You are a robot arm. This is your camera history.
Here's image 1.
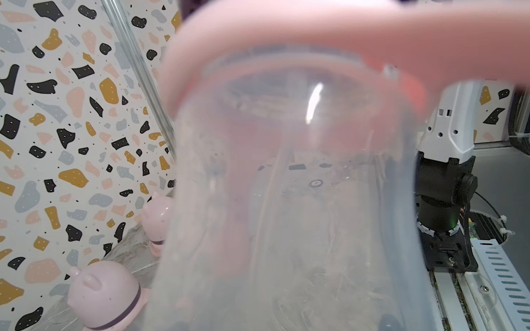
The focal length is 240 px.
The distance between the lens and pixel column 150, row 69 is 825 millimetres.
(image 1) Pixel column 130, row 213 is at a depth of 745 millimetres.
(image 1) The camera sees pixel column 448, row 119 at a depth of 330 millimetres.
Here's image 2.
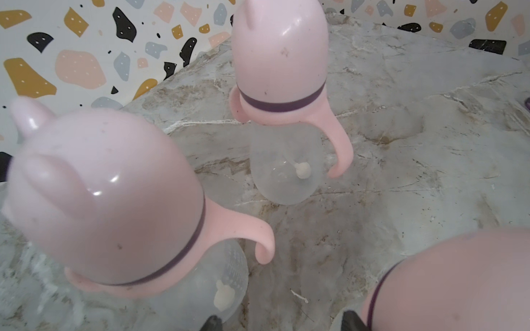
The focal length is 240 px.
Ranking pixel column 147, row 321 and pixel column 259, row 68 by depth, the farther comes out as pixel column 147, row 321.
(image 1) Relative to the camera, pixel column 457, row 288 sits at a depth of 345 millimetres.
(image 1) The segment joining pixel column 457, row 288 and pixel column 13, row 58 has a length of 916 millimetres.
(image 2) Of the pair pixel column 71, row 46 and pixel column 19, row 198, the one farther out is pixel column 71, row 46.
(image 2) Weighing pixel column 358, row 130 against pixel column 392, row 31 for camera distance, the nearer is pixel column 358, row 130.
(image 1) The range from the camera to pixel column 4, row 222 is 494 millimetres.
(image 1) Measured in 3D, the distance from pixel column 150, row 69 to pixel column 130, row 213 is 428 millimetres.
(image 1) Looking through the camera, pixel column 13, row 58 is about 542 millimetres away.
